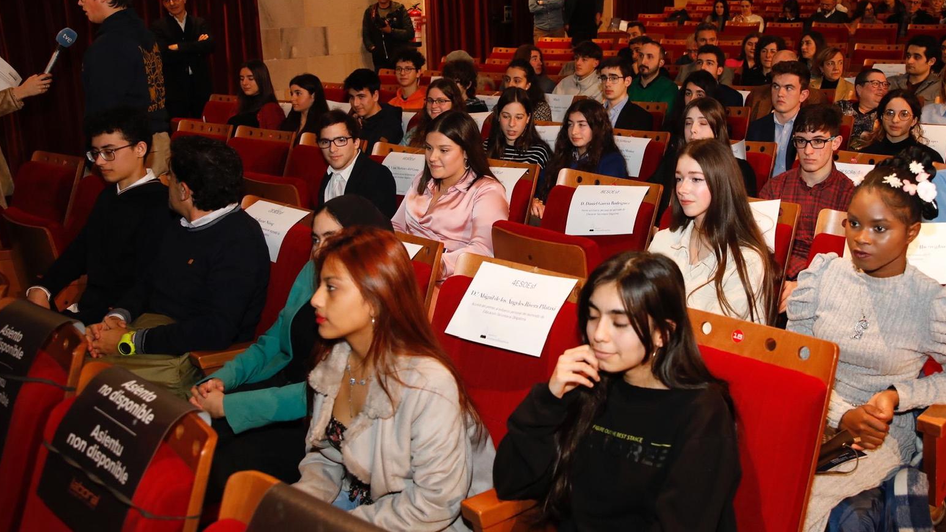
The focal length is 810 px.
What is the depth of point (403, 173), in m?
4.238
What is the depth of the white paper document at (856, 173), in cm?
374.2
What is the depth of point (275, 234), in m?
2.986
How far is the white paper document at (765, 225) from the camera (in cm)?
294.1
